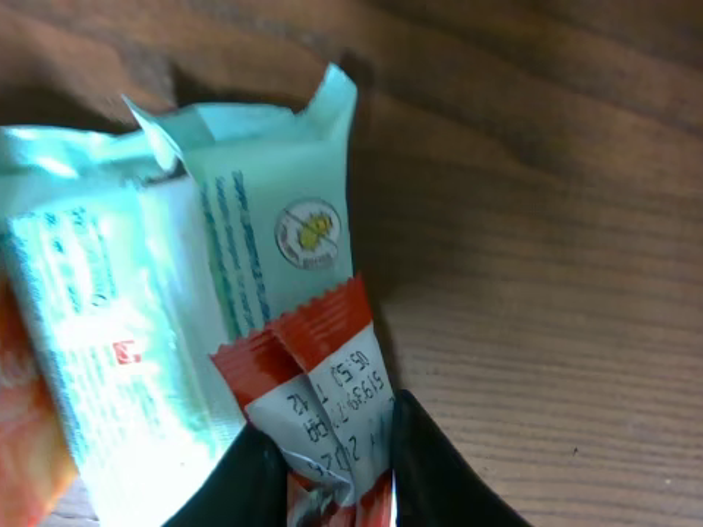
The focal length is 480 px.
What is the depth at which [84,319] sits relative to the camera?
0.09 m

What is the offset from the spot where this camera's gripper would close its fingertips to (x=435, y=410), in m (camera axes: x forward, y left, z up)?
(0.035, -0.028, -0.005)

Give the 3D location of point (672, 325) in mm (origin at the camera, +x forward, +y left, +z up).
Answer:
(134, -88, -17)

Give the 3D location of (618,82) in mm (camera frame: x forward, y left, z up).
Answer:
(120, -66, 45)

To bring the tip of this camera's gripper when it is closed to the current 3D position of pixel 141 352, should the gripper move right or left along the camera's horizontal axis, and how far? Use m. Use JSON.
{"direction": "left", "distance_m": 0.037}

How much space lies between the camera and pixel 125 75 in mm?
105

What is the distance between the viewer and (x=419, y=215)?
11.9 cm

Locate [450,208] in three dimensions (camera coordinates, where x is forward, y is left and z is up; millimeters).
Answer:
(120, -25, 14)

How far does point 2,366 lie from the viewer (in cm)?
9.1

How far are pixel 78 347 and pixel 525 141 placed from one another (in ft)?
0.37

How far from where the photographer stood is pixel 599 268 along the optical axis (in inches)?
5.04

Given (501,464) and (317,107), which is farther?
(501,464)

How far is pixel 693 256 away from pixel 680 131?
0.110 feet

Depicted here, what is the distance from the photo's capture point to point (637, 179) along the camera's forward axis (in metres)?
0.12

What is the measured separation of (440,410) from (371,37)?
97mm

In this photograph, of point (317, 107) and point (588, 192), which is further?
point (588, 192)

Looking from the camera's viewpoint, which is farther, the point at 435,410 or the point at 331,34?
the point at 435,410

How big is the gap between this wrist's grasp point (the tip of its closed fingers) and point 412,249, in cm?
5.0

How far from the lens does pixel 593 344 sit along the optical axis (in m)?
0.13

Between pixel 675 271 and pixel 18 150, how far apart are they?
0.16 meters

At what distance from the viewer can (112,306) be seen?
0.09 metres

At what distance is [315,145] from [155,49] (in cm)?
5.0

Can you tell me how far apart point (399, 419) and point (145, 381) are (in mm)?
51

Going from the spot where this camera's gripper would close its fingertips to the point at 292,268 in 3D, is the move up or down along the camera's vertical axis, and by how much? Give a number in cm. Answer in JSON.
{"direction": "up", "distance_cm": 3.3}

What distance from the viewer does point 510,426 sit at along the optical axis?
0.13 metres
